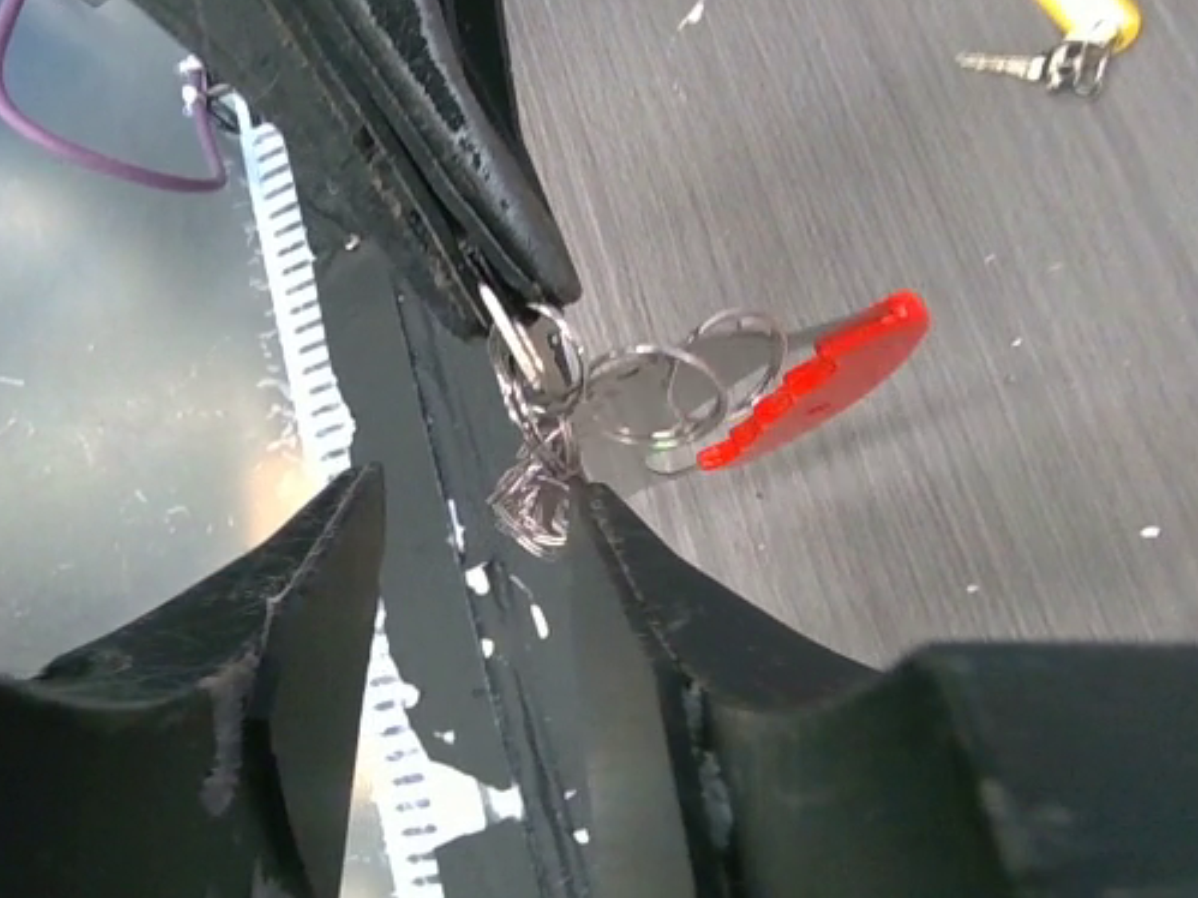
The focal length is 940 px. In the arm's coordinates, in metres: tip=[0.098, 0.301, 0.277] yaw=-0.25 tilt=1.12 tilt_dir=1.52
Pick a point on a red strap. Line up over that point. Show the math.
Red strap: at (872, 346)
Spot straight below the gripper: (714, 549)
Error right in the image ≈ 0.062 m
Error up in the image ≈ 0.030 m
Image right, in the arm's axes = (cos(yaw), sin(yaw)) = (cos(-0.25), sin(-0.25)) = (0.969, -0.247)
Image up, in the arm's axes = (-sin(yaw), cos(yaw)) = (0.247, 0.969)
Move = error right × image right + error up × image up = 0.062 × (0.969, -0.247) + 0.030 × (0.247, 0.969) = (0.067, 0.014) m
Goal = tip + move = (0.098, 0.301) + (0.067, 0.014) = (0.165, 0.315) m
Distance to move = √(0.067² + 0.014²) = 0.068 m
Lined up before moving (within 0.02 m)? 0.068 ≥ 0.02, so no
